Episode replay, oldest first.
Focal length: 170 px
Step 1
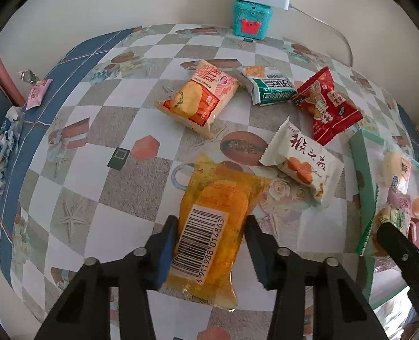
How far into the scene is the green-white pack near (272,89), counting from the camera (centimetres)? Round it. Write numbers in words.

Eighteen centimetres.

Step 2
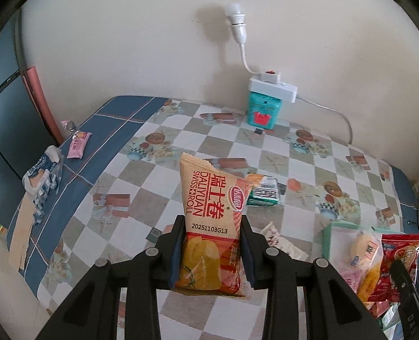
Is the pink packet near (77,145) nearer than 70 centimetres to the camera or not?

Yes.

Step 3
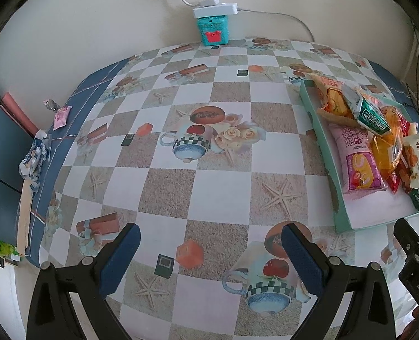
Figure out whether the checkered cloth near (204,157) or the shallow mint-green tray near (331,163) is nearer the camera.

The shallow mint-green tray.

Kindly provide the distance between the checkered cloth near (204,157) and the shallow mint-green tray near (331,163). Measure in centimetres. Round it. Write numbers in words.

Fifteen centimetres.

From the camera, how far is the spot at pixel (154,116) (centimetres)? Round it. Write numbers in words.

Twenty-seven centimetres.

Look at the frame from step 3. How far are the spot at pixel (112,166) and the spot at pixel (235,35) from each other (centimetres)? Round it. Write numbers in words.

Fifty centimetres.

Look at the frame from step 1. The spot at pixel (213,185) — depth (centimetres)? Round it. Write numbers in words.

Twelve centimetres.

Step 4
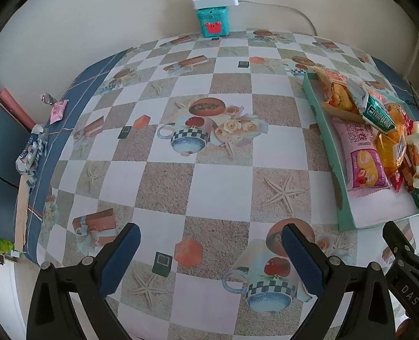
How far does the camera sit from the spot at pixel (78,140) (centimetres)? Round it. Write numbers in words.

Twenty-seven centimetres.

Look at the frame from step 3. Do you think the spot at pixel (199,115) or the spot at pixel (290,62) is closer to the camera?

The spot at pixel (199,115).

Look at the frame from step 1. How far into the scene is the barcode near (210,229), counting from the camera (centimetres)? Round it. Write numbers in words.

Ten centimetres.

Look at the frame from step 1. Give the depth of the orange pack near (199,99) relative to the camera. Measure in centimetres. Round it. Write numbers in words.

Sixteen centimetres.

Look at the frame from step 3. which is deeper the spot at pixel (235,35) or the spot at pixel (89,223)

The spot at pixel (235,35).

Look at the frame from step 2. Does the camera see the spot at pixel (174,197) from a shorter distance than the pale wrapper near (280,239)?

No.

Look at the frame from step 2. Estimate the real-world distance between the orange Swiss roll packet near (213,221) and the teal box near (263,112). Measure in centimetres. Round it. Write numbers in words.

Thirty-six centimetres.

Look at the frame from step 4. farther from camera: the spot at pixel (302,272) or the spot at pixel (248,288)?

The spot at pixel (248,288).

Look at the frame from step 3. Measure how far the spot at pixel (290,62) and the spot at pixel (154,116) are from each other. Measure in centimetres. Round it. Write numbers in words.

Thirty-one centimetres.

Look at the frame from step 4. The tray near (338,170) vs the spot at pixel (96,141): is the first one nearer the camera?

Yes.

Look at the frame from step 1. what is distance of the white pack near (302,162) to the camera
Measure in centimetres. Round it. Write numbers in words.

Fifteen centimetres.

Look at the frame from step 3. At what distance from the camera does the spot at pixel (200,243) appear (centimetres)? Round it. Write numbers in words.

Seventeen centimetres.

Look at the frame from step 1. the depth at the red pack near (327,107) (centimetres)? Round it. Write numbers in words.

Fifteen centimetres.

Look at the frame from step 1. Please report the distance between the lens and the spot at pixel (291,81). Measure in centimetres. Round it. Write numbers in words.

Twenty-two centimetres.

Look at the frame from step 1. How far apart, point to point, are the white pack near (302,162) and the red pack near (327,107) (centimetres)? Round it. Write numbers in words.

Eight centimetres.

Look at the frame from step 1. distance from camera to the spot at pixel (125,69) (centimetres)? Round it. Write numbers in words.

Twenty-three centimetres.

